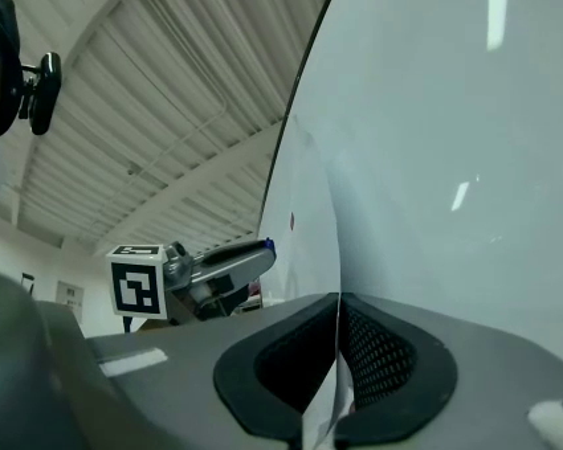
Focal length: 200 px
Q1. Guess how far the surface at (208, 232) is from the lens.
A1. 3.29 m

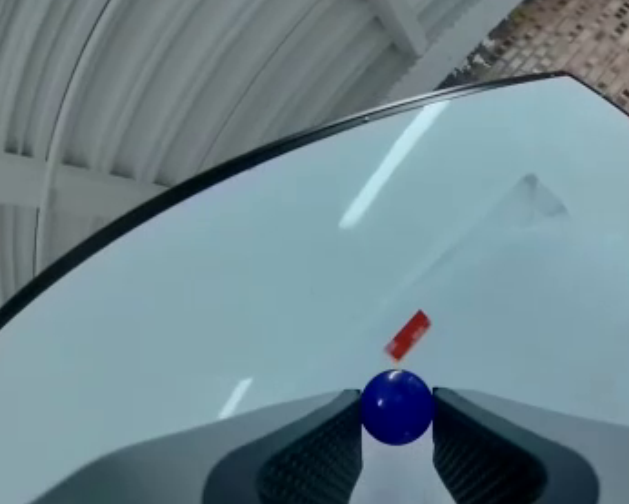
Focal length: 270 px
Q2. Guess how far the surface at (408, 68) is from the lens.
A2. 1.46 m

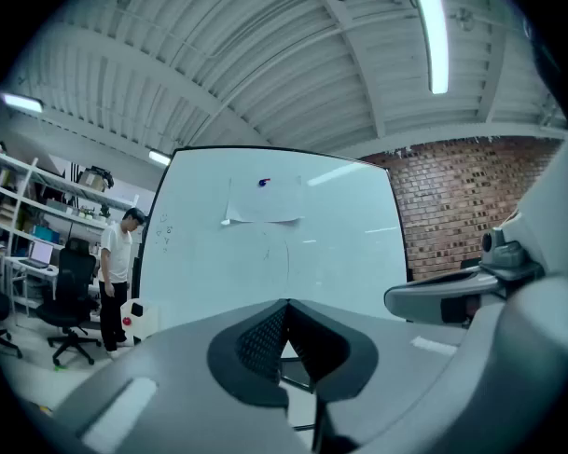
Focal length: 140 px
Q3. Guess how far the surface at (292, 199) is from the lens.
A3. 0.54 m

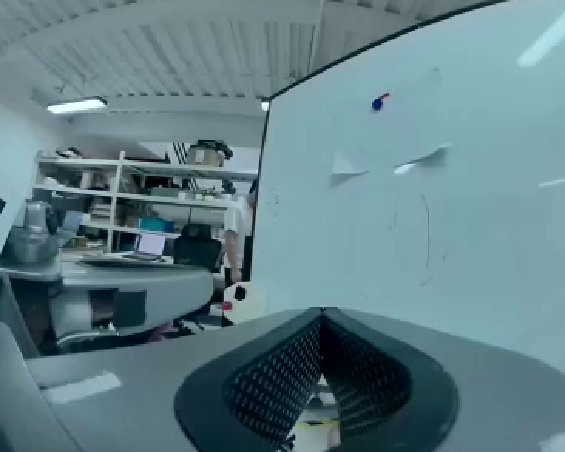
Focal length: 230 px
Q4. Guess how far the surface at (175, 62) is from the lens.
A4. 2.22 m

